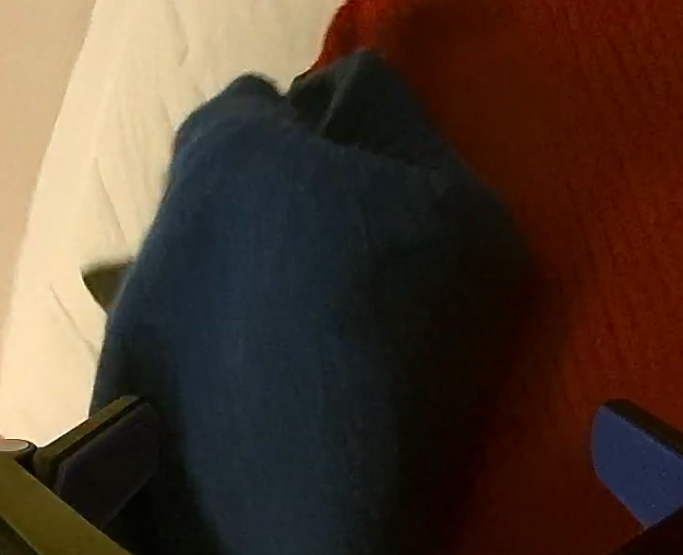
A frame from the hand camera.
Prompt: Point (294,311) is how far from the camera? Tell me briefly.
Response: About 201 millimeters from the camera.

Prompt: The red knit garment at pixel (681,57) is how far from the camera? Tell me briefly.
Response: About 201 millimeters from the camera.

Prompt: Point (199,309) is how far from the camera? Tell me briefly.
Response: About 219 millimeters from the camera.

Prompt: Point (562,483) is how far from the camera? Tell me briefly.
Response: About 207 millimeters from the camera.

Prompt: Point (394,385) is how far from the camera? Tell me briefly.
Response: About 193 millimeters from the camera.

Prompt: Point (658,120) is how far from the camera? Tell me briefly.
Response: About 204 millimeters from the camera.

